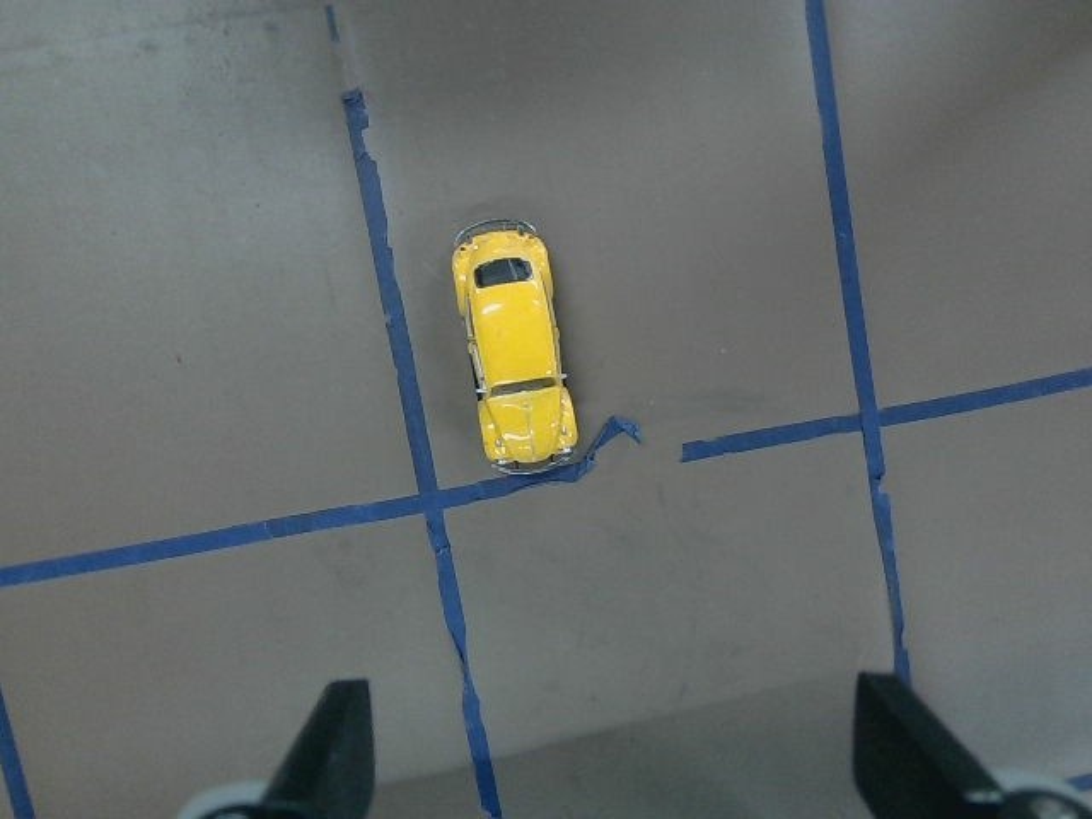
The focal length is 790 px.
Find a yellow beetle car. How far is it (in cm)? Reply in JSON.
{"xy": [499, 260], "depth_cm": 37.4}
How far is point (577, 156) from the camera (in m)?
0.41
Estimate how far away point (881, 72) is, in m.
0.41
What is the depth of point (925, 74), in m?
0.41
